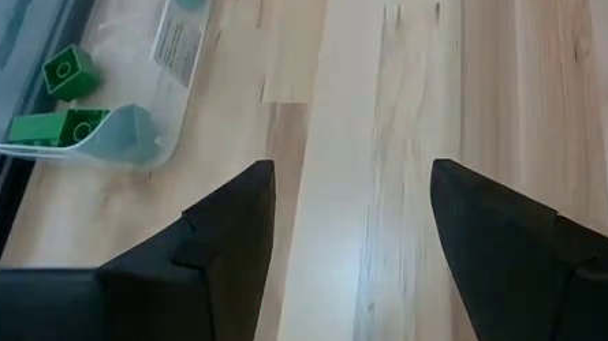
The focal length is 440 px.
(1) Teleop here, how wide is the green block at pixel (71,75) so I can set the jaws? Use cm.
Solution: 4.0
